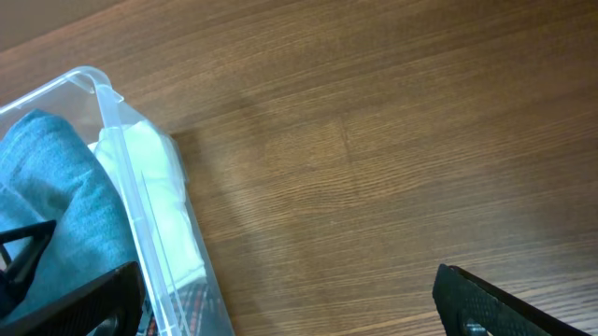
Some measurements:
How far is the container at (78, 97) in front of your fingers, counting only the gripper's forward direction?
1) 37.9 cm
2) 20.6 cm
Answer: 2)
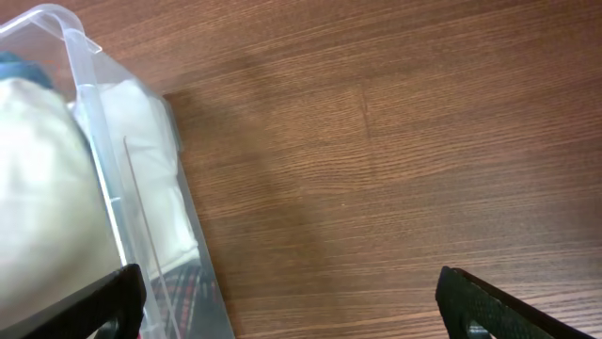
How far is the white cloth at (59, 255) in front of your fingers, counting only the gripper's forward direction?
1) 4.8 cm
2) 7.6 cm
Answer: 2)
